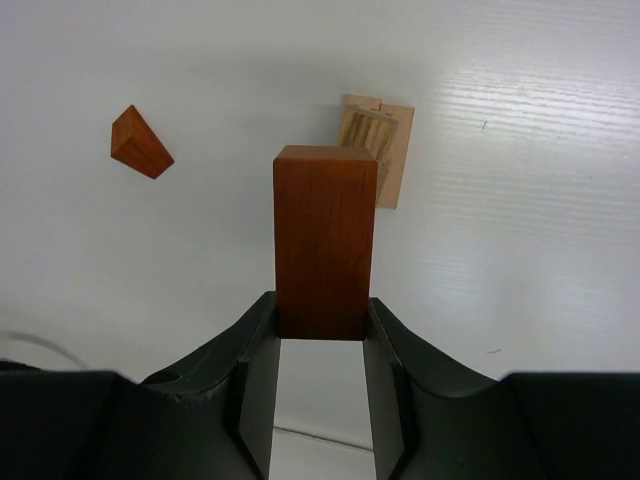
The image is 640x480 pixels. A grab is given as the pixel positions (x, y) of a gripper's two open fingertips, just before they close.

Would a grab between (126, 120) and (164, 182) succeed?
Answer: No

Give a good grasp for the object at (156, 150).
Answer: [[110, 167], [164, 114]]

